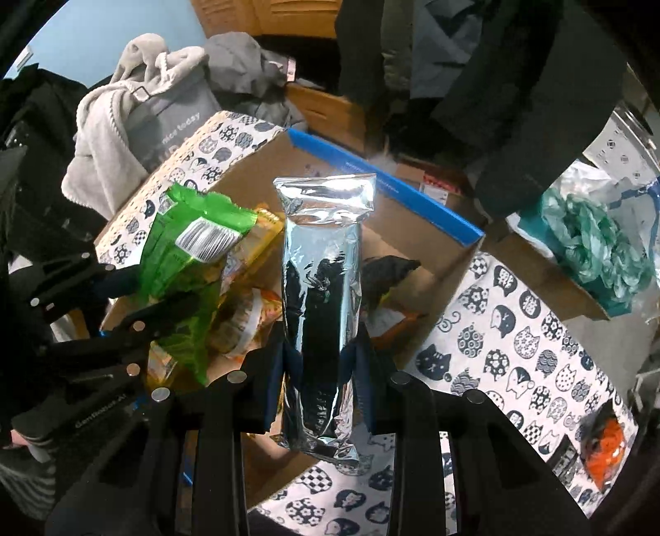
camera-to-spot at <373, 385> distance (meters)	0.075
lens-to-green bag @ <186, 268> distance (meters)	0.125
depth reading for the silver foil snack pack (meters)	0.098
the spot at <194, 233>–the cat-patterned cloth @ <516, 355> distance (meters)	0.344
